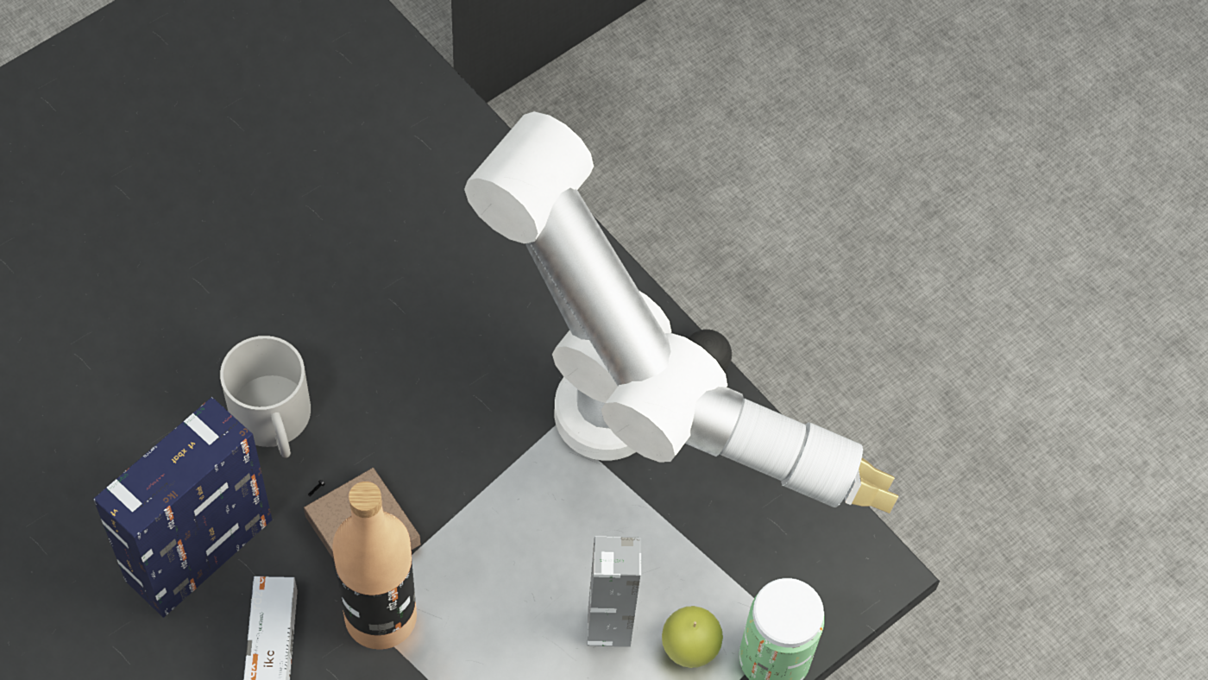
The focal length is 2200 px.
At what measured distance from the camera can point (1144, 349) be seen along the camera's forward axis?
330.5 cm

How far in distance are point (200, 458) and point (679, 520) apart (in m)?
0.534

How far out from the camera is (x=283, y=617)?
228.0 centimetres

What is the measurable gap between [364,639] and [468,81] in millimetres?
1311

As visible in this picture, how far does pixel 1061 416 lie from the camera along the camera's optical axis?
3244 mm

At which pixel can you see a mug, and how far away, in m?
[267,390], 2.444 m

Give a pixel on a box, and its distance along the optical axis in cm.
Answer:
[185,506], 217.8 cm

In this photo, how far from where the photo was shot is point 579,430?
2.400 m

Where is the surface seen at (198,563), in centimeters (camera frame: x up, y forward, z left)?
(-23.2, 229.3, 42.2)

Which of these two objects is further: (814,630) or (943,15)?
(943,15)

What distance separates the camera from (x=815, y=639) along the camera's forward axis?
220.6 centimetres

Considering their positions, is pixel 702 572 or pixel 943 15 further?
pixel 943 15

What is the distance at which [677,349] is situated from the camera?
2.146 metres

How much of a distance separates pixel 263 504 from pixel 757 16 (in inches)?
61.23

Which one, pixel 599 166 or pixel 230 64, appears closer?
pixel 230 64

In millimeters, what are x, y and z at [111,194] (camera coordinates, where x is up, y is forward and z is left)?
(169, 2564, 573)

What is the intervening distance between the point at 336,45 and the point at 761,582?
85.3 cm

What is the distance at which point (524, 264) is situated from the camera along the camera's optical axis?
254.1 cm

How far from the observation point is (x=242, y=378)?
7.977 feet
